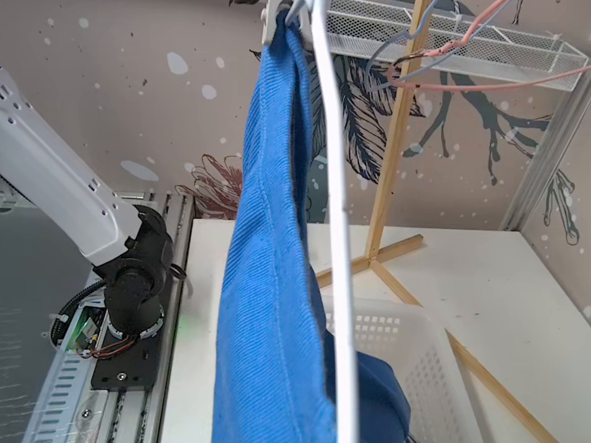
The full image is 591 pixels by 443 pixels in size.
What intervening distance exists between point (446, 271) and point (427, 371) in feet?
0.99

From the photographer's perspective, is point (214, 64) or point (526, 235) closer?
point (214, 64)

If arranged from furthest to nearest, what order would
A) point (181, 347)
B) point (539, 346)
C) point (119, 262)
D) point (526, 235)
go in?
point (526, 235)
point (539, 346)
point (181, 347)
point (119, 262)

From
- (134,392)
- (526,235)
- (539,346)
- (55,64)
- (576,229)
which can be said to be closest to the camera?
(134,392)

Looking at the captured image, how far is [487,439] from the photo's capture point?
498 millimetres

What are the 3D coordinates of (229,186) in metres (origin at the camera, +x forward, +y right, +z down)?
(0.857, -0.126, -0.059)

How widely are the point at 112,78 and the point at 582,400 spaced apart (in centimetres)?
87.8

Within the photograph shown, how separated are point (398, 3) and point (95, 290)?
2.033 feet

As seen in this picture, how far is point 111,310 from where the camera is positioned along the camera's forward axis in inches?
20.95

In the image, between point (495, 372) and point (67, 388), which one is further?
point (495, 372)

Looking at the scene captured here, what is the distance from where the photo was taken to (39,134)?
400 millimetres

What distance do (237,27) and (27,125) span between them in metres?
0.40

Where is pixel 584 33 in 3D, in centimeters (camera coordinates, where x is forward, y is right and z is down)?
(73.9, 53.0, -31.6)

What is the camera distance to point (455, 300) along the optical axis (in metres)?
0.70

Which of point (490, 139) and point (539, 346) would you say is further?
point (490, 139)

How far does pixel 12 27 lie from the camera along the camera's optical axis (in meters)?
0.69

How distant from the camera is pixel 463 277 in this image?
0.75 m

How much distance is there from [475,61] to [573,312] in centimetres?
45.8

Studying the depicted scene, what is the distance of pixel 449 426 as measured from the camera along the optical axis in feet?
1.40

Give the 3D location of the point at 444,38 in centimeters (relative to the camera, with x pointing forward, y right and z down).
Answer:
(69.1, 24.9, -27.6)

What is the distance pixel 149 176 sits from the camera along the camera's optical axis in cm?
83.5

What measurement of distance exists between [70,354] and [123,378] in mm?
85

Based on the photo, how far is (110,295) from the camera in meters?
0.50
